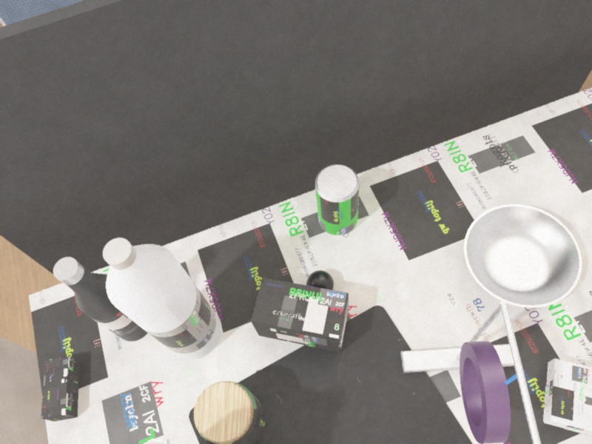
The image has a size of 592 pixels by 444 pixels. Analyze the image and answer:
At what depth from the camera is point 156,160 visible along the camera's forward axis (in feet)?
2.82

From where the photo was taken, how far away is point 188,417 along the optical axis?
762mm

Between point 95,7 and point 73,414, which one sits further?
point 73,414

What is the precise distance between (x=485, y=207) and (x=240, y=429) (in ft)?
1.73

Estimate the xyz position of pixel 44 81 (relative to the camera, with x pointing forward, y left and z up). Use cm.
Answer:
(65.6, 31.5, 17.7)

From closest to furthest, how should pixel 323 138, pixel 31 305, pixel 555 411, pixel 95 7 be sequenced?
1. pixel 95 7
2. pixel 555 411
3. pixel 31 305
4. pixel 323 138

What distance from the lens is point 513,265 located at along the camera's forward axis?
82.1cm

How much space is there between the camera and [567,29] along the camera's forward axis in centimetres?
96.4

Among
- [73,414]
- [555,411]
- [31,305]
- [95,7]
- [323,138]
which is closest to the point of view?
[95,7]

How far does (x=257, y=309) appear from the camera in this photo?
0.74m

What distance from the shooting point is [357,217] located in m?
0.86

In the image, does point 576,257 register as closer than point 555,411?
No

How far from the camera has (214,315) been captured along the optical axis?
784 mm

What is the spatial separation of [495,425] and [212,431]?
0.33 meters

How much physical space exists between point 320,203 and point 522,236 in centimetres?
33.3

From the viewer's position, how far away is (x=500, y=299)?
30.09 inches

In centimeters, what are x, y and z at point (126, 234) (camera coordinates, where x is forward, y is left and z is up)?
(101.0, 32.8, -2.5)

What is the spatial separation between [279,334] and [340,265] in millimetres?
158

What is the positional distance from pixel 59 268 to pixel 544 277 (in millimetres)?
691

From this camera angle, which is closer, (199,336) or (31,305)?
(199,336)

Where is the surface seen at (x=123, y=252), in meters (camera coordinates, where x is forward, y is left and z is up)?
(0.543, 0.179, -0.032)

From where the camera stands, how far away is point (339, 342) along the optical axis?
0.73m

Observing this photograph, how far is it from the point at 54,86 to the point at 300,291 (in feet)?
1.39
